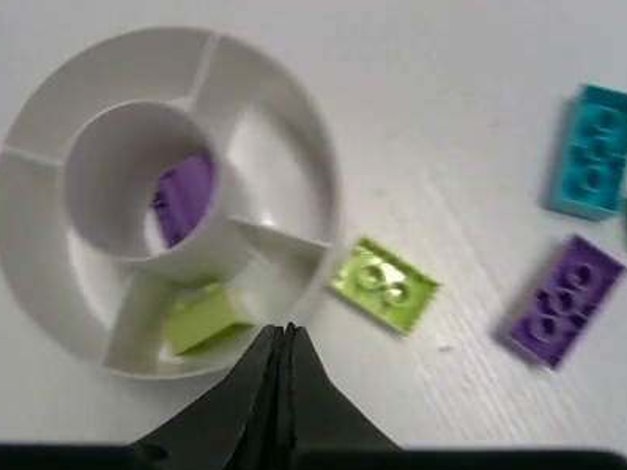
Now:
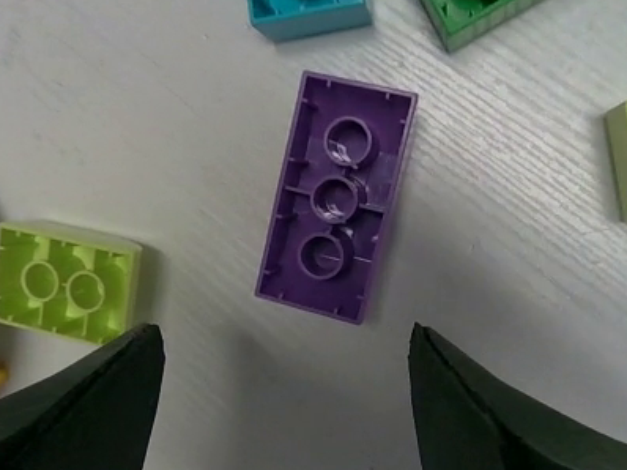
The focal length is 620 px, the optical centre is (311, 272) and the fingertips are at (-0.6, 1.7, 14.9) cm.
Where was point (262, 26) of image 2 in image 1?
[558, 201]
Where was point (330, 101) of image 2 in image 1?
[579, 252]
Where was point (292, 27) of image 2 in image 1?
[568, 207]
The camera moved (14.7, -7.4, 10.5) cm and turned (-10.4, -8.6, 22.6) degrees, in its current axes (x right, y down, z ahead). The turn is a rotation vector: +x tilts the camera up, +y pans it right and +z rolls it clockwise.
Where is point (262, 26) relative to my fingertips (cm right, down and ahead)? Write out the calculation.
Match in image 1: (558, 201)
Lens distortion: small
Without the rotation = (558, 201) rotated by (10.4, 8.6, -22.6) degrees = (611, -47)
Shift in x = 611 - 262 = 349 px
Pixels from centre = 611 - 311 = 300 px
Depth = (focal length * move right - pixels from centre * move ahead) / shift = (620 * 14.7 - 300 * 10.5) / 349 = (9114 - 3150) / 349 = 5964 / 349 = 17.1 cm
Right of the camera = (x - centre x) * depth / focal length = (262 - 311) * 17.1 / 620 = -1.4 cm
Down from the camera = (y - centre y) * depth / focal length = (26 - 272) * 17.1 / 620 = -6.8 cm
Offset = (right, down, depth) - fingertips = (-1.4, -6.8, 17.1) - (-0.6, 1.7, 14.9) = (-0.8, -8.5, 2.2) cm
Between the fingers? no
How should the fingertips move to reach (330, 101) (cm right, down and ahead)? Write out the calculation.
Match in image 1: (579, 252)
Lens distortion: small
Without the rotation = (579, 252) rotated by (10.4, 8.6, -22.6) degrees = (653, -1)
Shift in x = 653 - 330 = 323 px
Pixels from centre = 653 - 311 = 342 px
Depth = (focal length * move right - pixels from centre * move ahead) / shift = (620 * 14.7 - 342 * 10.5) / 323 = (9114 - 3591) / 323 = 5523 / 323 = 17.1 cm
Right of the camera = (x - centre x) * depth / focal length = (330 - 311) * 17.1 / 620 = 0.5 cm
Down from the camera = (y - centre y) * depth / focal length = (101 - 272) * 17.1 / 620 = -4.7 cm
Offset = (right, down, depth) - fingertips = (0.5, -4.7, 17.1) - (-0.6, 1.7, 14.9) = (1.1, -6.4, 2.2) cm
Between the fingers? no
